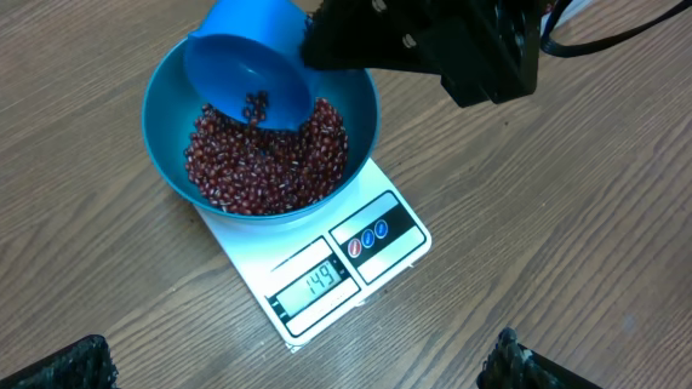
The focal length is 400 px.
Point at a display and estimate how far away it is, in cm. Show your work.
Pixel: (321, 278)
Edge pixels: (282, 307), (335, 269)
Size in pixels = √((335 - 282)² + (307 - 269)²) = 65 px
True size ≈ 5.2 cm
Distance = focal length × true size / size in pixels = 400 × 5.2 / 65 = 32.0 cm
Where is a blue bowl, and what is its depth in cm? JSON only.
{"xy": [173, 102], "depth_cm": 30.4}
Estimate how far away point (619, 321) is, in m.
0.333
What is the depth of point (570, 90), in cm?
41.1
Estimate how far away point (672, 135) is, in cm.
39.6
